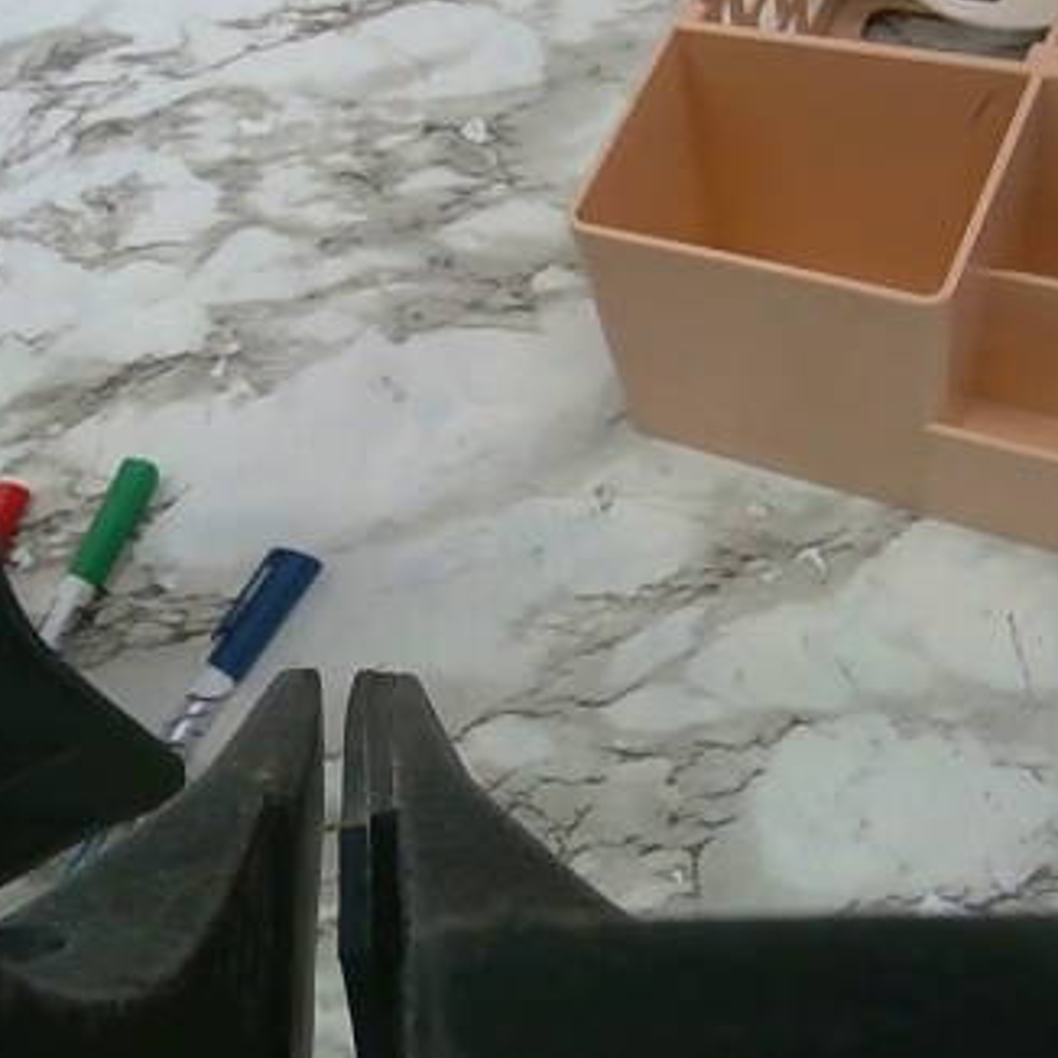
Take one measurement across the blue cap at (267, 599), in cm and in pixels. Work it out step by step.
Actual size ~ 4.0 cm
Edge pixels: (219, 670), (300, 553)
Size in the image = sqrt((300 - 219)**2 + (670 - 553)**2) = 142 px
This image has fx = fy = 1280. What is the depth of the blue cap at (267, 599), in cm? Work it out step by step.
Distance = focal length * actual size / size in the image = 1280 * 4.0 / 142 = 36.1 cm
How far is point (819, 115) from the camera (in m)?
0.302
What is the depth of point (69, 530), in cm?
40.4
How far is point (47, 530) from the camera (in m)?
0.407
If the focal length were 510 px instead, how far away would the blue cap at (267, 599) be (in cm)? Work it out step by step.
Distance = focal length * actual size / size in the image = 510 * 4.0 / 142 = 14.4 cm
